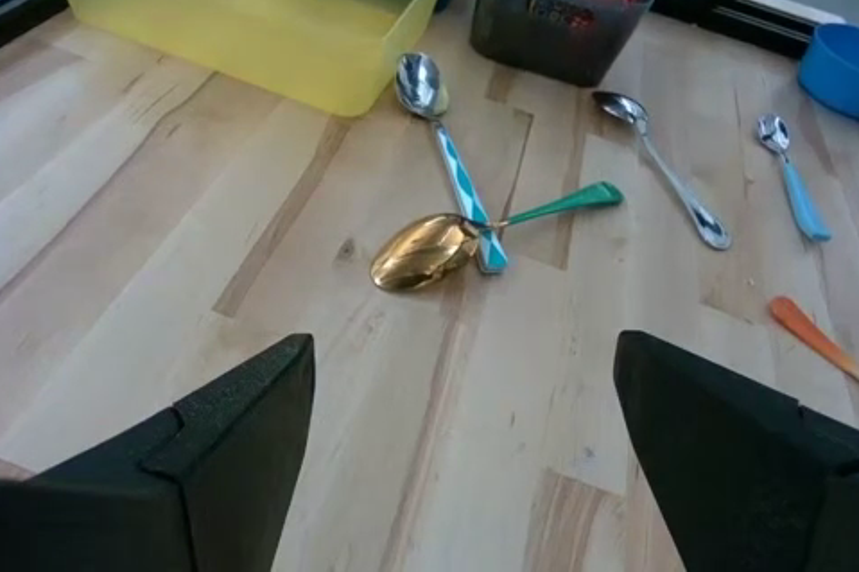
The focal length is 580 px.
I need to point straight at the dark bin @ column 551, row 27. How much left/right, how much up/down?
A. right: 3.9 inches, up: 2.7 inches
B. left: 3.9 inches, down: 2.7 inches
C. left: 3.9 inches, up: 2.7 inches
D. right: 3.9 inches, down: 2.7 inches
A.
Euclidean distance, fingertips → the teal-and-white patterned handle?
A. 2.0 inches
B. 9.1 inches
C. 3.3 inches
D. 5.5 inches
B.
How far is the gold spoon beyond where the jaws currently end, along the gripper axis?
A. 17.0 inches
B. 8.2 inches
B.
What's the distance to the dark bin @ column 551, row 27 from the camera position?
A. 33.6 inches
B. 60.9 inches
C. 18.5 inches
C.
